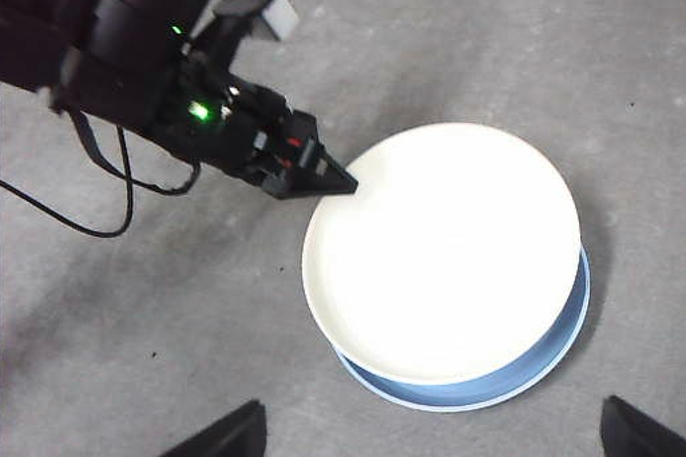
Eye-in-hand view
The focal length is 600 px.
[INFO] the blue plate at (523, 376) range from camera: 408 mm
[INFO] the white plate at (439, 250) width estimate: 186 mm
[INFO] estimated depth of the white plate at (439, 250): 431 mm
